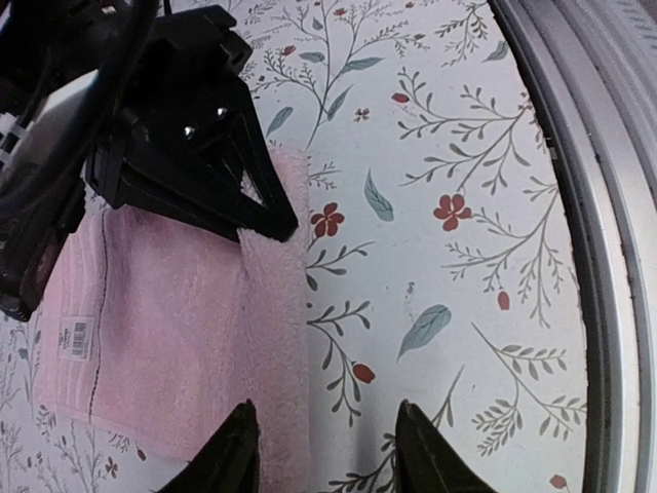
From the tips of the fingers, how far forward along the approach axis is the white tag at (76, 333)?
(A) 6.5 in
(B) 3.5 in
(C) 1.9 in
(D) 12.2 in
B
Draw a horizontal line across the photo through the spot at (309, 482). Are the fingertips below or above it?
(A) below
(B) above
B
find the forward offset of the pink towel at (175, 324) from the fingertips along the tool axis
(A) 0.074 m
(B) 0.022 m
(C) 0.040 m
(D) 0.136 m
A
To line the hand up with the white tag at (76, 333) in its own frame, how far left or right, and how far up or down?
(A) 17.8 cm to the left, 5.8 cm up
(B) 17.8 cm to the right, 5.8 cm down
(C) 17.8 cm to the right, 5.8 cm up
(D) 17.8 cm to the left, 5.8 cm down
D
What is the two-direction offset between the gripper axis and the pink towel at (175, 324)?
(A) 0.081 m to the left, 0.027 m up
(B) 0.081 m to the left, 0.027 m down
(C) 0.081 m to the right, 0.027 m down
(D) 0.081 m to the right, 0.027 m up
B
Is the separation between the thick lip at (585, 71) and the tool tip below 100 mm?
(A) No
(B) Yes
A
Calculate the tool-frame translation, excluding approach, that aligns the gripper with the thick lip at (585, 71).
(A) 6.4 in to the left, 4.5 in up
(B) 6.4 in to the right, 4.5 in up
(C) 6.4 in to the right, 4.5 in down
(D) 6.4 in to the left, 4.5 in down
B
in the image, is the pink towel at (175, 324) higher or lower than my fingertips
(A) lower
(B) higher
B
